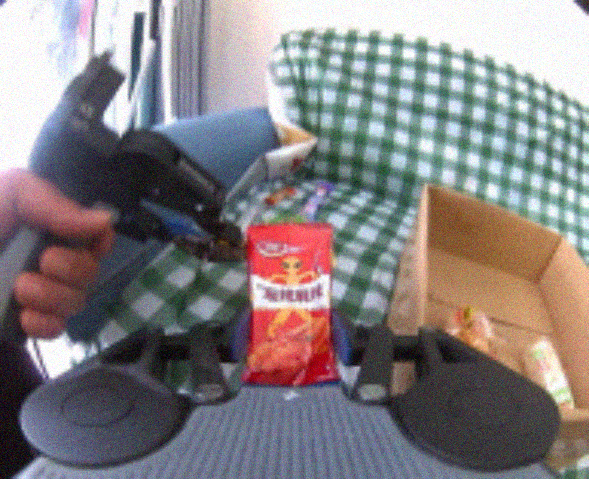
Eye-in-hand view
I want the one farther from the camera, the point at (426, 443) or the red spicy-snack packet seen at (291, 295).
The red spicy-snack packet seen at (291, 295)
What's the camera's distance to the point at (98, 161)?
Approximately 12.4 cm
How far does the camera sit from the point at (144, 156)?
Approximately 13.1 cm
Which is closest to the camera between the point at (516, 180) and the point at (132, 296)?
The point at (132, 296)
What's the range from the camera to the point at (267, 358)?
Approximately 12.1 cm
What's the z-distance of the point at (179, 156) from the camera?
Approximately 15.0 cm
